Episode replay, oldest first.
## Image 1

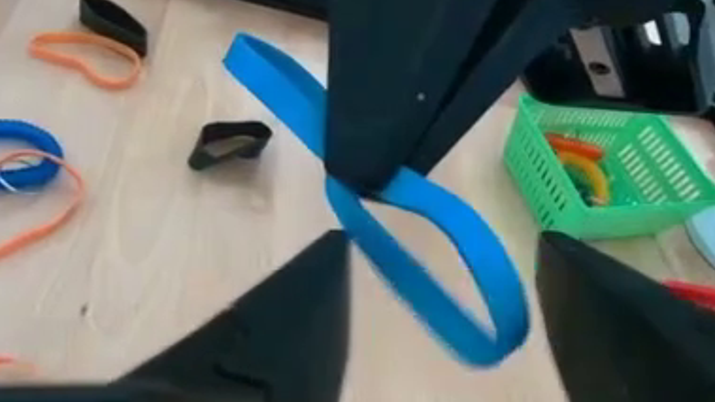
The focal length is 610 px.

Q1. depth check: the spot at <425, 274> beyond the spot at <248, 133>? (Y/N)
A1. N

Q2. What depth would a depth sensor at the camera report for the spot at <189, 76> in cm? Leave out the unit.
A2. 44.0

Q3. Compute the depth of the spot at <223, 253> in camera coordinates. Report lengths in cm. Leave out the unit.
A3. 36.1

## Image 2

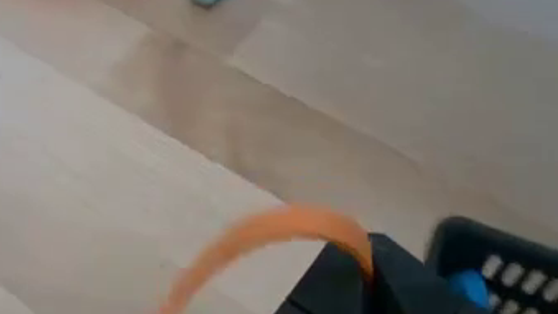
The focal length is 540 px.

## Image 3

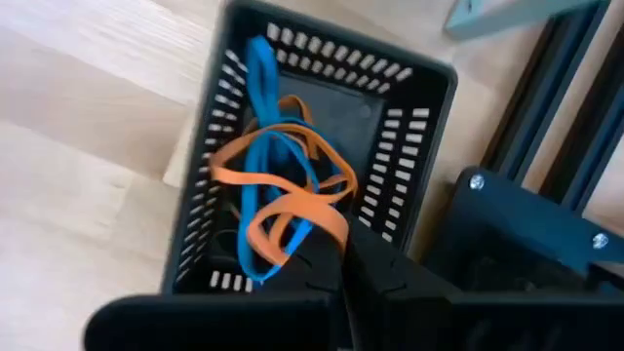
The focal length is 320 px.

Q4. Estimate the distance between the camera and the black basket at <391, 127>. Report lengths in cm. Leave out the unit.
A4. 19.1

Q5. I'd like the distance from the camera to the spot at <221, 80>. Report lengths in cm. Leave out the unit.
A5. 14.2

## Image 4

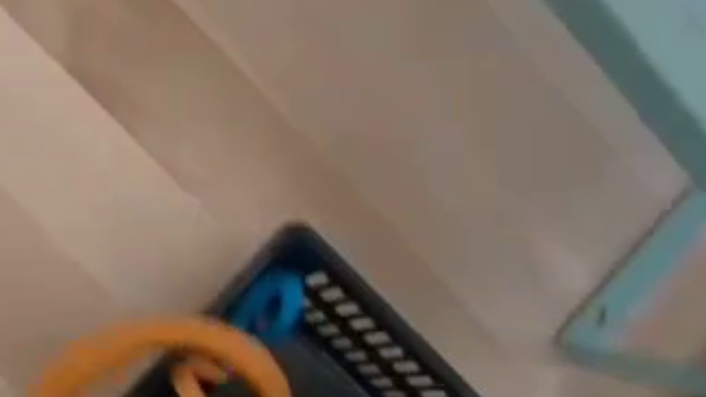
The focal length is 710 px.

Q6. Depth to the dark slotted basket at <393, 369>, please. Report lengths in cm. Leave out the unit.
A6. 24.0

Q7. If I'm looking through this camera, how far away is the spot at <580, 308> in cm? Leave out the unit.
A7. 30.6

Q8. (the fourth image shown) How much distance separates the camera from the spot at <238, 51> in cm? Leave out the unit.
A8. 26.8

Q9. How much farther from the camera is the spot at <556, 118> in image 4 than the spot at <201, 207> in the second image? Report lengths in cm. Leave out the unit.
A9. 7.9

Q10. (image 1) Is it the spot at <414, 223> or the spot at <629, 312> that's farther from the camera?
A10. spot at <414, 223>

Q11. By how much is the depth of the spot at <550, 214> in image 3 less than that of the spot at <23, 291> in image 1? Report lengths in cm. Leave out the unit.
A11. 10.7

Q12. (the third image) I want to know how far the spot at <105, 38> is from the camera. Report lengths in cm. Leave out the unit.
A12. 17.2

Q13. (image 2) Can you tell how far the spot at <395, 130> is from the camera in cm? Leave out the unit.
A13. 24.2

